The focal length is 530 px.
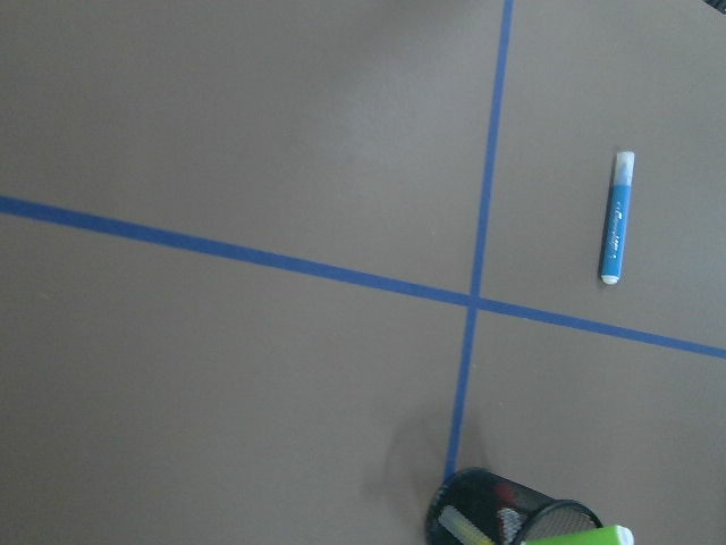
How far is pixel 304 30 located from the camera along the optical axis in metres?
0.388

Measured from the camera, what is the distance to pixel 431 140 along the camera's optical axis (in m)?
0.430

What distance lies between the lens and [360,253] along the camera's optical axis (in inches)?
15.63

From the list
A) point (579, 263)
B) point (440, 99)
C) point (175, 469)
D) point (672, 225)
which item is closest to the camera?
point (175, 469)

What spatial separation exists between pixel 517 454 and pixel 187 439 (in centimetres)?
27.5

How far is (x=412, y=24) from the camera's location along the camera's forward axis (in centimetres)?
42.9

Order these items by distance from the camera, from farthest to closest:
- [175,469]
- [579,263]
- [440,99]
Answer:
[579,263]
[440,99]
[175,469]

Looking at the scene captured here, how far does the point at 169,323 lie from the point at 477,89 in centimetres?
31.5

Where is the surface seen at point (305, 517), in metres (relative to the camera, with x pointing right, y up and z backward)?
(-0.040, -0.169, -0.367)

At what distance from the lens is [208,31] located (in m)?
0.357

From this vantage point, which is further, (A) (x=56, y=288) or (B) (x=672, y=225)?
(B) (x=672, y=225)

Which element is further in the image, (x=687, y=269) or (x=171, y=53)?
(x=687, y=269)

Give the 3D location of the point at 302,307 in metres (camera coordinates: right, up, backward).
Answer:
(-0.043, -0.023, -0.375)

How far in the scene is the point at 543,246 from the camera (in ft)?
1.564

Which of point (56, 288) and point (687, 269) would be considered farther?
point (687, 269)

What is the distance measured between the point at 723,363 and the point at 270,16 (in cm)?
58.3

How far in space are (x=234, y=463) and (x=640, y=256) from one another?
43.4cm

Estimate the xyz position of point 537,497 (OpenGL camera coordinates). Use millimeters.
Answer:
(120, -154, -363)

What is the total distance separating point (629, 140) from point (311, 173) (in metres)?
0.348

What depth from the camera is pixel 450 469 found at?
421 millimetres

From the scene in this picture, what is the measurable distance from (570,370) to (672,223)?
0.695ft

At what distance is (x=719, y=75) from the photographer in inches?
24.01

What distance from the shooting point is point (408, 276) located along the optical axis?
1.359 ft
